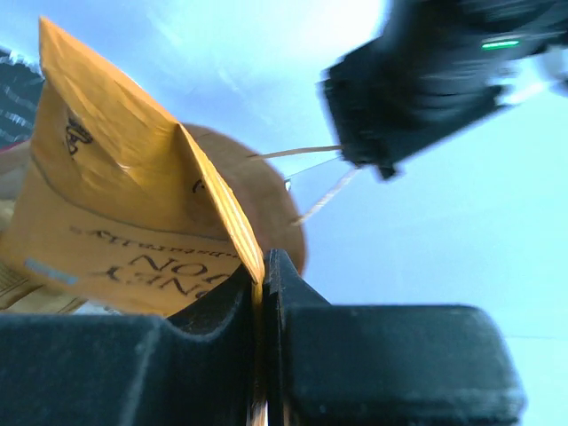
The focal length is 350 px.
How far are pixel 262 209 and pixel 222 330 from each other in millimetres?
256

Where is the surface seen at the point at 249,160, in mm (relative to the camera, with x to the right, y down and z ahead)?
(-29, -46, 289)

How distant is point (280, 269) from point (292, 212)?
0.199 m

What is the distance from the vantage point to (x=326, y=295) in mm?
763

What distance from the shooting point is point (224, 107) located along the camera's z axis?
620 millimetres

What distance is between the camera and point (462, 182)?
65.1 cm

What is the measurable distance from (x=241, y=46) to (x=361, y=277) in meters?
0.489

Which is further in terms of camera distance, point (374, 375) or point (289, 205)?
point (289, 205)

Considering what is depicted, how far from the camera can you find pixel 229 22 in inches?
17.87

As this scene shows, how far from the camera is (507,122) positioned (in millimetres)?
625

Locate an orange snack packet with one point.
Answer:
(116, 204)

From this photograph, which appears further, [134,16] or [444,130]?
[134,16]

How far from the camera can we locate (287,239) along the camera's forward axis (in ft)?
1.043

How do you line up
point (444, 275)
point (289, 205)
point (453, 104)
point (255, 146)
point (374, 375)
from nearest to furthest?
point (374, 375) → point (453, 104) → point (289, 205) → point (444, 275) → point (255, 146)

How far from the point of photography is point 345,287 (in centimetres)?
74.2

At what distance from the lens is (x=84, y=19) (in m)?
0.435

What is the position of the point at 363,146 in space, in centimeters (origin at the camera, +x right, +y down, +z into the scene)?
(4.8, -4.2, 21.2)

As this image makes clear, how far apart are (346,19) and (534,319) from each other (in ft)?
1.762
